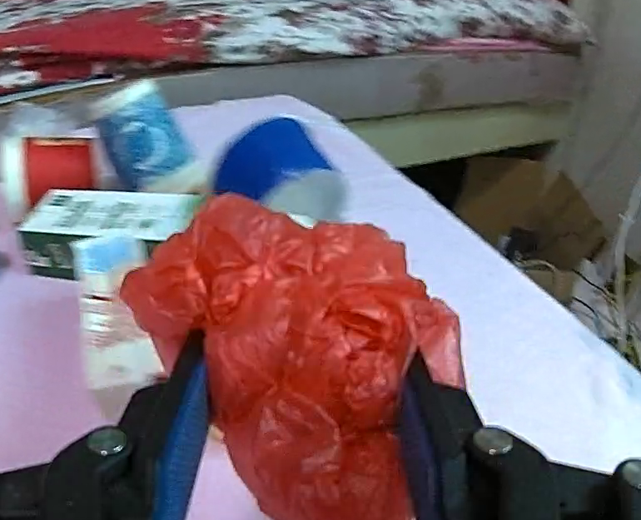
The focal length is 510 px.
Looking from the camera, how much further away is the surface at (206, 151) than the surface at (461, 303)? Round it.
That's about 15 centimeters.
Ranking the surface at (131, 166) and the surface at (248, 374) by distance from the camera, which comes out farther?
The surface at (131, 166) is further.
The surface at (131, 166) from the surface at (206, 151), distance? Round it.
Estimated: 13 centimeters.
